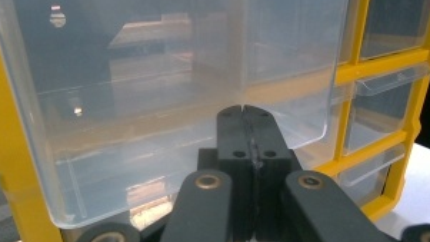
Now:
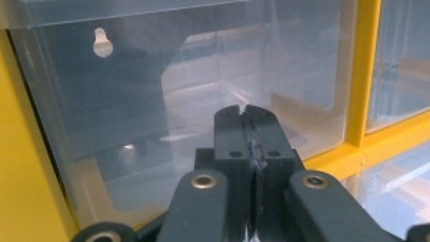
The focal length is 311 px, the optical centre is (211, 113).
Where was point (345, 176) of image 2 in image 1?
hidden
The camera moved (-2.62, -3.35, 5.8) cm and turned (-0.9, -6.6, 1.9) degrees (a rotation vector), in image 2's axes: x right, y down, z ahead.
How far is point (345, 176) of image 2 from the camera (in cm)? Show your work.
Same point in image 1: hidden, so can't triangulate
Depth ≈ 13.5 cm
